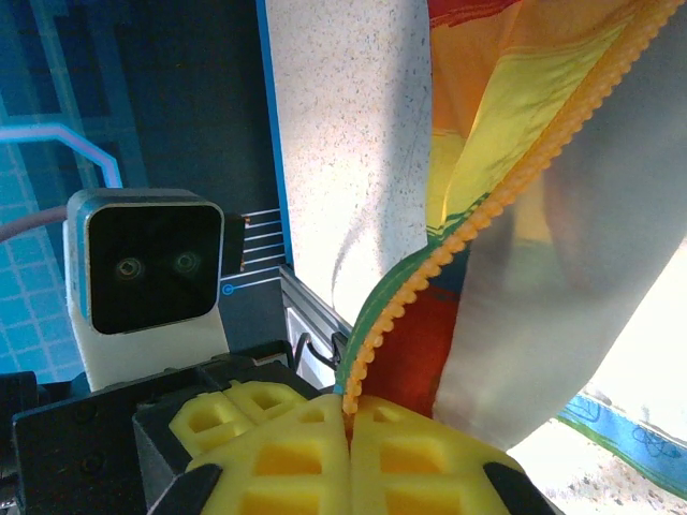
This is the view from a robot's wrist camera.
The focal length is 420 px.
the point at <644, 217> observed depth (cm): 15.0
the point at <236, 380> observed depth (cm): 13.8
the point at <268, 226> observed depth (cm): 64.4
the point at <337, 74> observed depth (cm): 36.5
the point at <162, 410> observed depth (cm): 11.9
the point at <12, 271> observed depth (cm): 52.0
